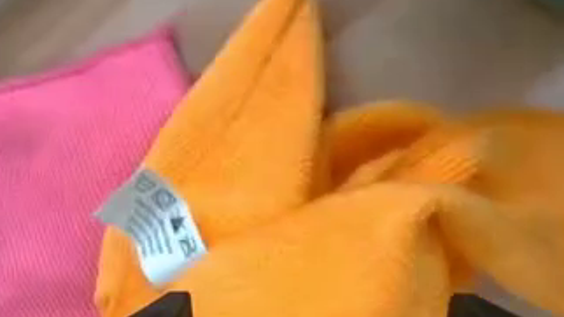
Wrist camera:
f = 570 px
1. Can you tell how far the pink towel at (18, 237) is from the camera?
0.196 m
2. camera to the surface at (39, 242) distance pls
0.196 m
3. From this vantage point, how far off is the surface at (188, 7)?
0.197 m
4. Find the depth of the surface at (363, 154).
0.182 m
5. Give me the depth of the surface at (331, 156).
0.181 m
